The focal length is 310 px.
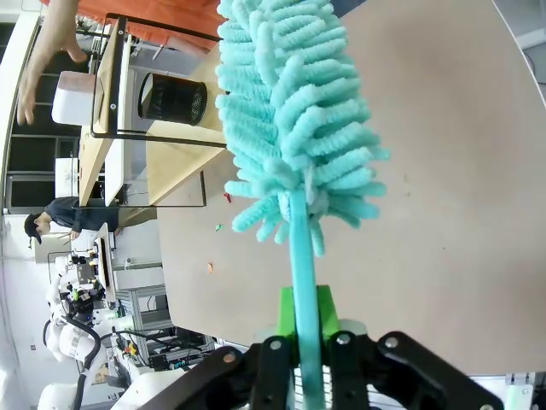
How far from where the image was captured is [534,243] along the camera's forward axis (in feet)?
0.866

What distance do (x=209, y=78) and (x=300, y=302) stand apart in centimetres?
46.4

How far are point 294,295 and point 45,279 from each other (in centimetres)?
582.4

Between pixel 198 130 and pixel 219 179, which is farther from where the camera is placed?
pixel 219 179

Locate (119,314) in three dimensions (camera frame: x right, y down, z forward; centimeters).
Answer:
(-124.1, 84.7, 232.9)

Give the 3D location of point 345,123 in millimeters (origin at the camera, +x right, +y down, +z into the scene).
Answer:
(37, -43, 138)

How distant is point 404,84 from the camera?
0.389 m

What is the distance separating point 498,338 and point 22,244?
19.228ft

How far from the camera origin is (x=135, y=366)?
2.009 m

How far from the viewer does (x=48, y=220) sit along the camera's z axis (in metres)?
2.122

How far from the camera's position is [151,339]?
2147mm

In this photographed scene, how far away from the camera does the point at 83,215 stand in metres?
2.116

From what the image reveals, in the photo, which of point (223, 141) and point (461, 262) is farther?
point (223, 141)

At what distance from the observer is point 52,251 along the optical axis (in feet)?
14.637

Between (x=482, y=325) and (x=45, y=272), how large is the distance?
19.141ft

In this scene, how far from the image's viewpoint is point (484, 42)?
286 mm

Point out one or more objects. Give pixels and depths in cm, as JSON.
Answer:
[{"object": "teal duster", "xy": [291, 120], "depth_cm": 13.9}]

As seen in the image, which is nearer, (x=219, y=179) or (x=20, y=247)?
(x=219, y=179)
